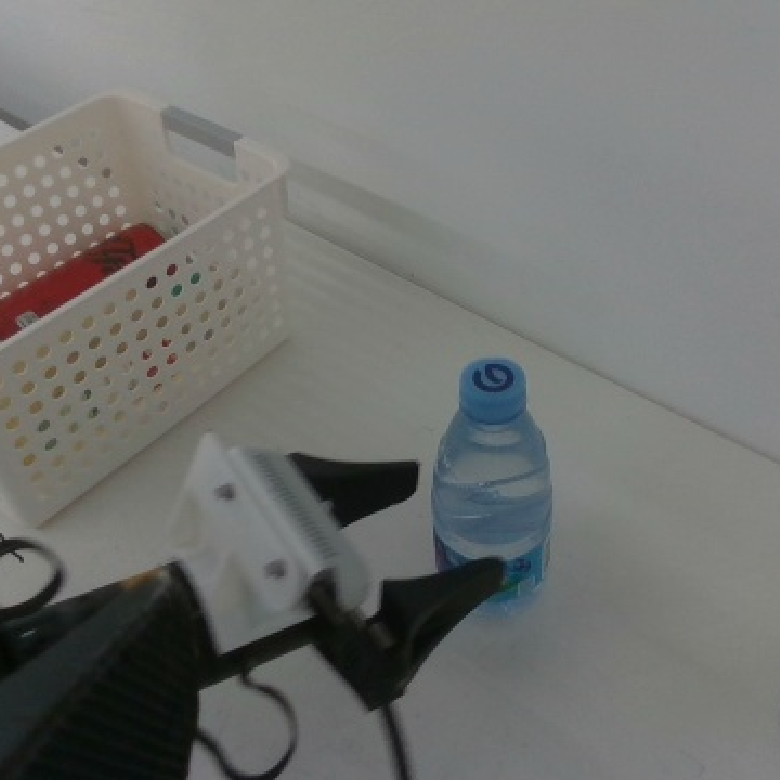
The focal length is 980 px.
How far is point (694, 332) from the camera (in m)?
0.62
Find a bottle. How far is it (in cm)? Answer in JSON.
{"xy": [495, 486], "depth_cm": 46.9}
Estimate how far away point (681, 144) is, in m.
0.54
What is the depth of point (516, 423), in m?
0.45
